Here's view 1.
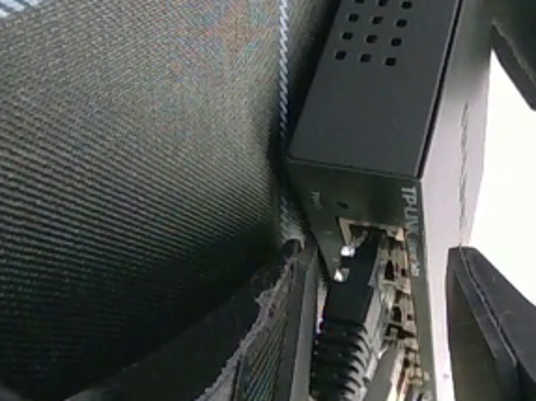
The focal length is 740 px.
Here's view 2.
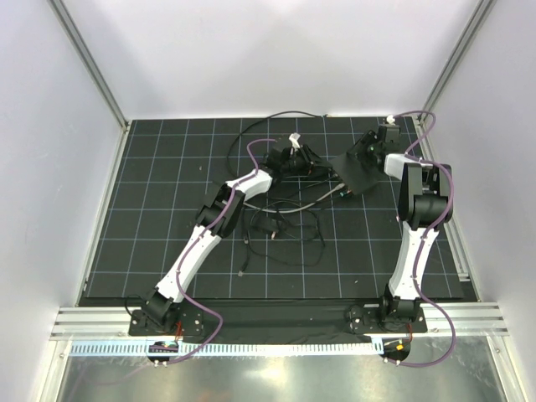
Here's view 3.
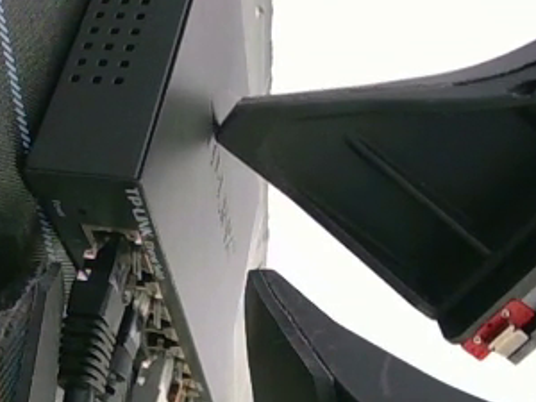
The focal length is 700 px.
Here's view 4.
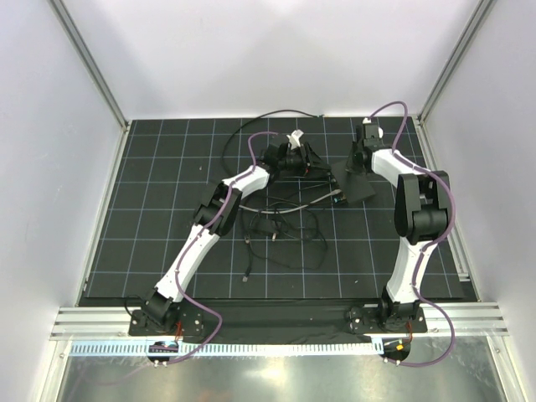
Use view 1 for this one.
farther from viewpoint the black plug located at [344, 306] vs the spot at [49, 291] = the black plug located at [344, 306]
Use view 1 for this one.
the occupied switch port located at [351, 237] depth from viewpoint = 15.7 centimetres
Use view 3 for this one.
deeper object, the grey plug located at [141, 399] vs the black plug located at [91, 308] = the grey plug
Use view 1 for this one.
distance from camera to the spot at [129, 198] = 9.1 centimetres
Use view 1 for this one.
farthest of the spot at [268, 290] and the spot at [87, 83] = the spot at [268, 290]
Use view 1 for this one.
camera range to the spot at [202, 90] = 10.3 centimetres
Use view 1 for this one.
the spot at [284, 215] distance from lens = 14.7 centimetres
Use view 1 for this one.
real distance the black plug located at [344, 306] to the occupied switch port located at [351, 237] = 1.7 centimetres
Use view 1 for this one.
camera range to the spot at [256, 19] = 11.4 centimetres
